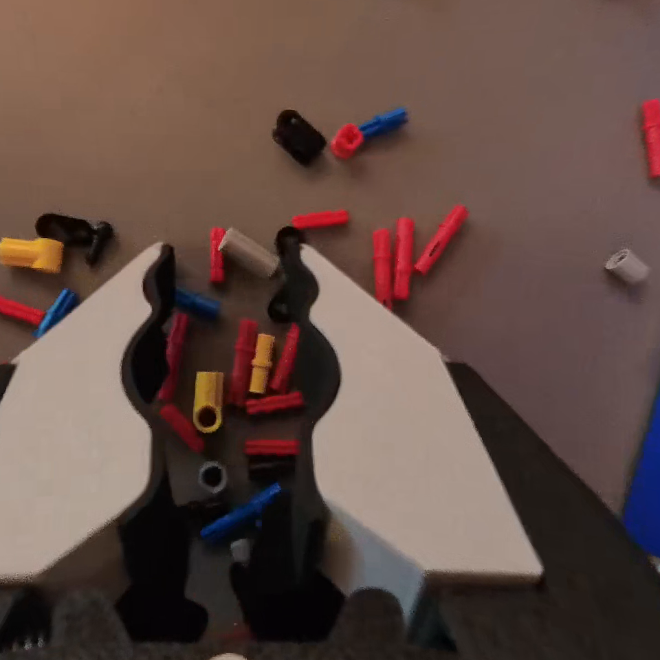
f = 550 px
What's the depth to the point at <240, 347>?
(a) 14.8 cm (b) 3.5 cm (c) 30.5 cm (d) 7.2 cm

a

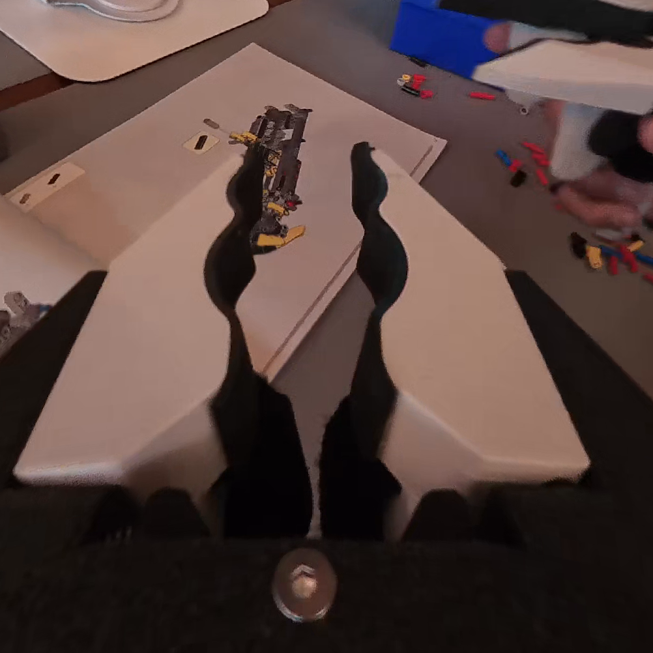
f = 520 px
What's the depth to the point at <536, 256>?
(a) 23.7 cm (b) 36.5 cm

b

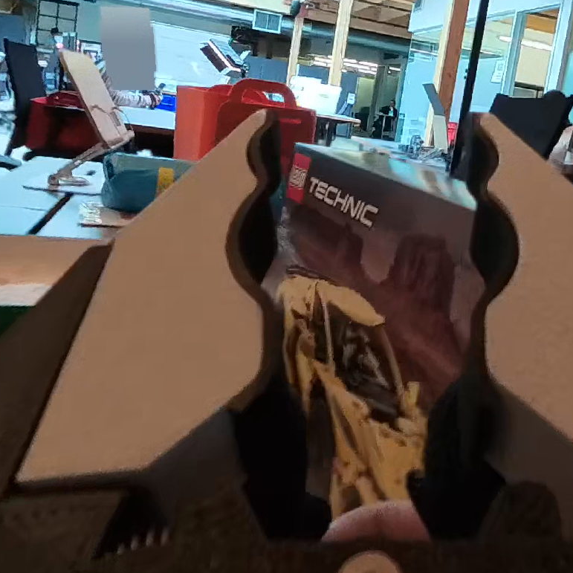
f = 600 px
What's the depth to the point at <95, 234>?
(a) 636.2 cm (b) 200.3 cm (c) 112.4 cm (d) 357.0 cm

c

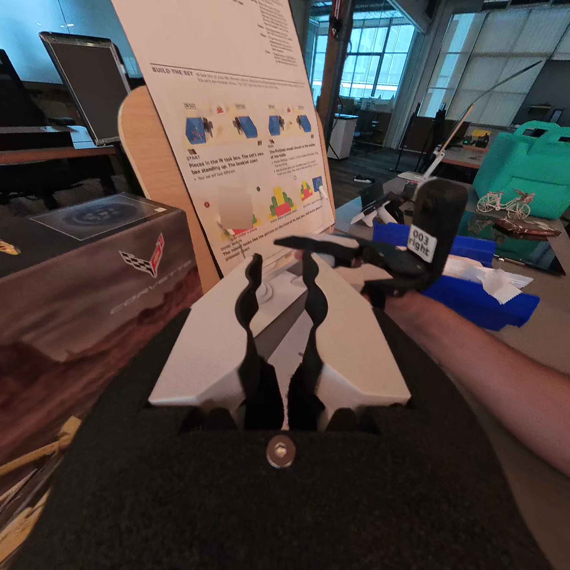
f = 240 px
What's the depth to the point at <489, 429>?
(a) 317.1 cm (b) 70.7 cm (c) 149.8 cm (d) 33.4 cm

d

